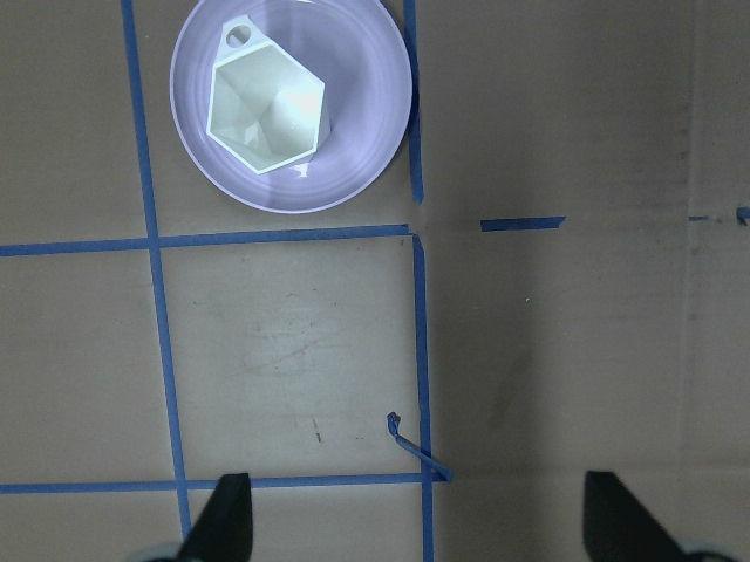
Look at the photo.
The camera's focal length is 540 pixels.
Is it an upward or downward move in the gripper's image to point at the pale lavender plate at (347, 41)? Up.
How far forward is the pale lavender plate, measured from the fingertips along where the gripper points? [inches] A rough figure will do. About 13 inches.
Align with the pale lavender plate: left or right? Left.
